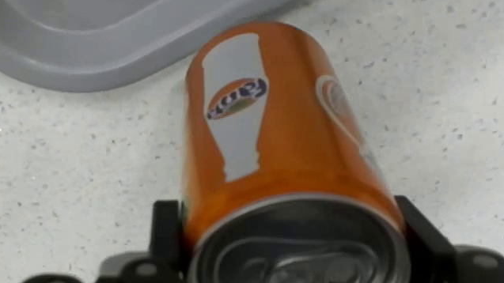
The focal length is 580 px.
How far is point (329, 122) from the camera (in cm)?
15.5
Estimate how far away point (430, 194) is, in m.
0.295
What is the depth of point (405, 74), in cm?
25.6
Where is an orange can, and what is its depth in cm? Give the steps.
Pixel: (293, 225)
Edges: (184, 234), (367, 148)
Span in the image = sqrt((367 - 184)^2 + (234 - 148)^2) = 202 px
Real span: about 5.3 cm
Distance from the camera = focal length * real span / span in the image = 580 * 5.3 / 202 = 15.2 cm
